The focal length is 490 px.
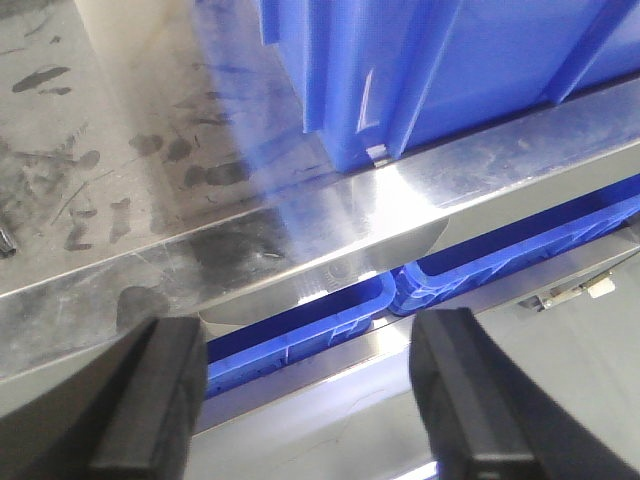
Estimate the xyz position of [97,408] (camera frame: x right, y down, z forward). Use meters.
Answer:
(-0.033, 0.030, 0.078)

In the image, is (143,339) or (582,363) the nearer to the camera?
(143,339)

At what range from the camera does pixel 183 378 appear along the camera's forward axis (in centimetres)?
9.3

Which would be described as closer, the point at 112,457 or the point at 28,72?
the point at 112,457

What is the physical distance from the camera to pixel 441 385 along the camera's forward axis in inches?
3.51

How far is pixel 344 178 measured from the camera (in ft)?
0.81

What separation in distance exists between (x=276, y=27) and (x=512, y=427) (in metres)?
0.24

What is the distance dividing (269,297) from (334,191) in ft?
0.20

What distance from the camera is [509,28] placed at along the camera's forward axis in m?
0.20

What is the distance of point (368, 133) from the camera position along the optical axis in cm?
23.5

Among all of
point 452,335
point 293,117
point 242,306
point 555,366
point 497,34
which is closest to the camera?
point 452,335

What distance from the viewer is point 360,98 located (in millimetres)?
211

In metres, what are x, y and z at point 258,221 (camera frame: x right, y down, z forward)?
(-0.024, 0.001, 0.235)

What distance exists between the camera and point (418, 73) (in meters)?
0.20

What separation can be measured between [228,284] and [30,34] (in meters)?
0.21

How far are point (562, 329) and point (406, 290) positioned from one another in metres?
0.71

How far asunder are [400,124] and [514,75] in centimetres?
6.2

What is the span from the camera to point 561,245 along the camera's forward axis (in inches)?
26.58

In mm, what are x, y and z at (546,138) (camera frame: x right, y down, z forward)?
(124, -42, 259)

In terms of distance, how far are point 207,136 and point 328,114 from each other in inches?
2.92

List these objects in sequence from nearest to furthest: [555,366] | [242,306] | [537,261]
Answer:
[242,306], [537,261], [555,366]

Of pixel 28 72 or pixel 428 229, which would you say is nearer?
pixel 428 229

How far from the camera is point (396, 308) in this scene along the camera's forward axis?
0.65 metres
